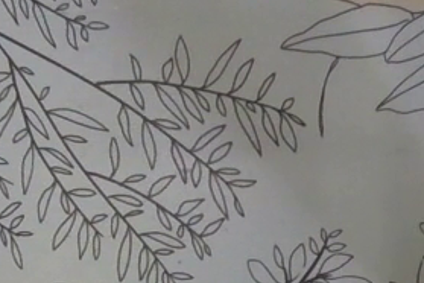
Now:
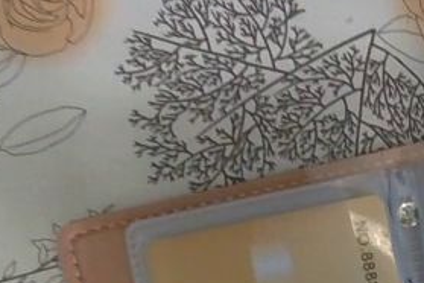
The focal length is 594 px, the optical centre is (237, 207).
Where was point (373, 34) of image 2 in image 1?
out of view
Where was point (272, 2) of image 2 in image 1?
out of view
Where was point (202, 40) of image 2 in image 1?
out of view
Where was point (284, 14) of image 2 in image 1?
out of view
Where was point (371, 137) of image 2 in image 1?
out of view
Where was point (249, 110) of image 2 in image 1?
out of view
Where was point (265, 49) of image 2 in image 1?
out of view
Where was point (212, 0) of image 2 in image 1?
out of view
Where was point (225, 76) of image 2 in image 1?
out of view
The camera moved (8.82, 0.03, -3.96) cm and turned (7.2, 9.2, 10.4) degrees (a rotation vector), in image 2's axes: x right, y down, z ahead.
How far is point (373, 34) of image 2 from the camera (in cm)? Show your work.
In image 1: out of view, so can't triangulate
Depth by eye ≈ 14.3 cm
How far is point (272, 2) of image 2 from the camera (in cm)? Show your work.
In image 1: out of view, so can't triangulate
Depth by eye ≈ 14.1 cm
